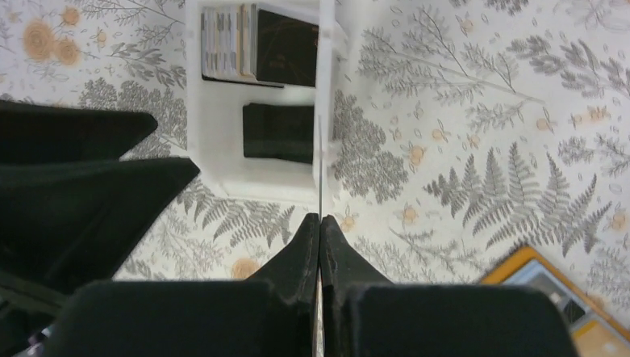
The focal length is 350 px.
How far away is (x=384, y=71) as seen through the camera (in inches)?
12.66

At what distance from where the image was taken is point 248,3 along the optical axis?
26.7 centimetres

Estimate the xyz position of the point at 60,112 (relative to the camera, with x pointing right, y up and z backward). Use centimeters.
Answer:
(-13.9, 3.6, -19.2)

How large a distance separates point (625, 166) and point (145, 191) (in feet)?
1.20

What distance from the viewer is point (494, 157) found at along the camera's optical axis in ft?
1.02

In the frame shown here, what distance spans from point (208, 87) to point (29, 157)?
13.9 cm

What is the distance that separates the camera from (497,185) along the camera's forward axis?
315 millimetres

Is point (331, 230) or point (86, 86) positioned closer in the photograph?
point (331, 230)

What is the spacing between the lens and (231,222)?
387mm

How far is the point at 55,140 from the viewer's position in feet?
0.64

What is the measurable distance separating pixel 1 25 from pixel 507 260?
2.014 ft

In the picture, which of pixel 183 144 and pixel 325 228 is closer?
pixel 325 228

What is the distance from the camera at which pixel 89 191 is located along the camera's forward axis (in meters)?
0.15

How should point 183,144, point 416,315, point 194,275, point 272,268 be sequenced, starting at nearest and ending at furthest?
point 416,315 < point 272,268 < point 183,144 < point 194,275

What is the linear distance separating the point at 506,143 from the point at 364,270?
27.9 centimetres

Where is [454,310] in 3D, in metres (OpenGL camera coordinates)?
(0.013, -0.012, -0.032)

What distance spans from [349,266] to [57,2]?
1.566ft

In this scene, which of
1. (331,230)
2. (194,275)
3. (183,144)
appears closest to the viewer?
(331,230)

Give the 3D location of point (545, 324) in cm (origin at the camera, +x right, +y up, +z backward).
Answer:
(2.1, -1.3, -3.1)

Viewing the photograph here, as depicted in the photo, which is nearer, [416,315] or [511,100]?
[416,315]

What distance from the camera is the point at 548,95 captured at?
29.3 centimetres

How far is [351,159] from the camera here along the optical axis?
0.34 metres

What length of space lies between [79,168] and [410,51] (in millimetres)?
272
